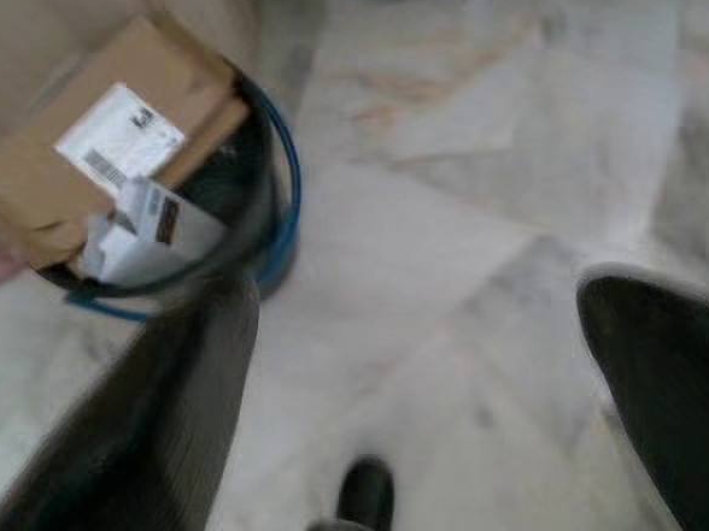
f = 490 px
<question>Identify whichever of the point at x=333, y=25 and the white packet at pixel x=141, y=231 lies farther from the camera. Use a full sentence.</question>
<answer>Seen from the camera, of the point at x=333, y=25 and the white packet at pixel x=141, y=231 the further one is the point at x=333, y=25.</answer>
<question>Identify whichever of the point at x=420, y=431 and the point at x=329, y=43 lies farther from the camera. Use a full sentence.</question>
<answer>Seen from the camera, of the point at x=420, y=431 and the point at x=329, y=43 the further one is the point at x=329, y=43.</answer>
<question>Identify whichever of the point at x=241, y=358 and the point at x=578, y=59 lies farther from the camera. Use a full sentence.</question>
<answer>Seen from the camera, of the point at x=241, y=358 and the point at x=578, y=59 the further one is the point at x=578, y=59.</answer>
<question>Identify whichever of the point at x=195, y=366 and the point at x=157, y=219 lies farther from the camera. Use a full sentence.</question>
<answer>Seen from the camera, of the point at x=195, y=366 and the point at x=157, y=219 the further one is the point at x=157, y=219.</answer>
